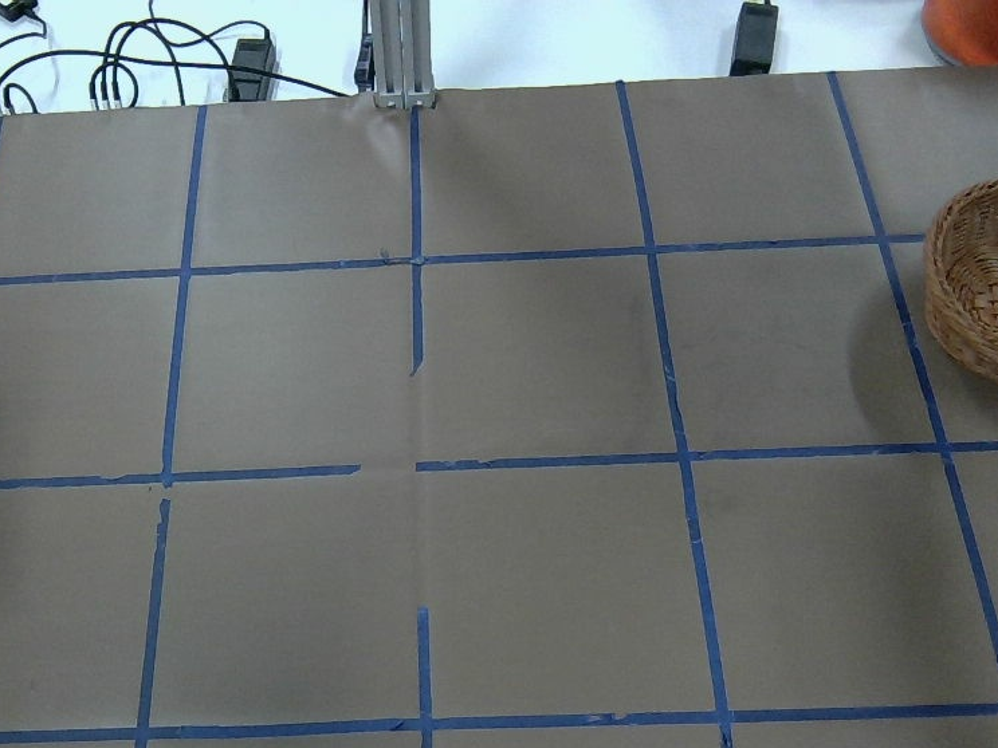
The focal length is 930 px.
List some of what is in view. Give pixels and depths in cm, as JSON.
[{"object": "aluminium frame post", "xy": [401, 30], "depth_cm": 97.2}, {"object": "black power brick", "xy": [755, 35], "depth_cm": 115.5}]
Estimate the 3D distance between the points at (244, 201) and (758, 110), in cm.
58.3
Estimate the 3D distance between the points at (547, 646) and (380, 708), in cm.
15.4
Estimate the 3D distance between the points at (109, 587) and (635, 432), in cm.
51.2
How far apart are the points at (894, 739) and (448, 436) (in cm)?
46.0
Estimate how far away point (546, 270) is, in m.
0.968
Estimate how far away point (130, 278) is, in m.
0.993
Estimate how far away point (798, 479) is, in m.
0.860
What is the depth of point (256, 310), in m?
0.970
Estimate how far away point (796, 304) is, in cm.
93.8
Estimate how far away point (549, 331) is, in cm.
93.9
